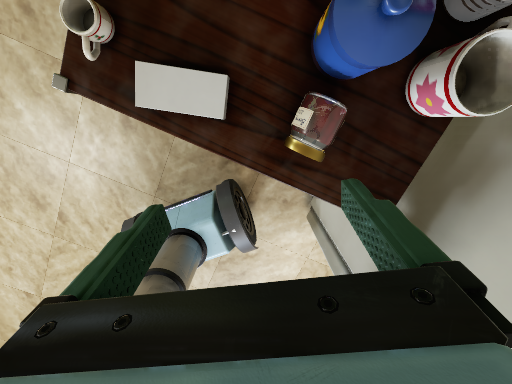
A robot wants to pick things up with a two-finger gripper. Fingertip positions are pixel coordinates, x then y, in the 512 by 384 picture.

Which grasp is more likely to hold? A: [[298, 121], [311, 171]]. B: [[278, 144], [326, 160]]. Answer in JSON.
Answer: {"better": "B", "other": "blocked"}

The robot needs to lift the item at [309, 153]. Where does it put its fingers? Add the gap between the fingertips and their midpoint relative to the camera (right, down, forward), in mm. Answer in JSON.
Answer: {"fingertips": [[281, 138], [326, 159]], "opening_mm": 86, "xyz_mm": [82, -73, 408]}

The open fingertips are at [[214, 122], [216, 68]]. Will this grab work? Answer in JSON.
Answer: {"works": false, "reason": "off_balance"}

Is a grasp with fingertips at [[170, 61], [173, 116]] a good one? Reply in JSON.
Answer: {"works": true}

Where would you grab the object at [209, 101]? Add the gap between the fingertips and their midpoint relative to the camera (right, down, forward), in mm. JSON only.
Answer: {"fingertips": [[183, 118], [186, 63]], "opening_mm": 90, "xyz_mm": [-124, -174, 417]}

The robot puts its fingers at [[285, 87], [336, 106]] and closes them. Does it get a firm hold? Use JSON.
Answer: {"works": false, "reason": "finger_hits_object"}

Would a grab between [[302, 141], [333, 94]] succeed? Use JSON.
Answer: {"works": false, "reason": "blocked"}

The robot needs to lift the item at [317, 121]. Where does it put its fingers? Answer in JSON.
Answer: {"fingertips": [[294, 106], [342, 131]]}

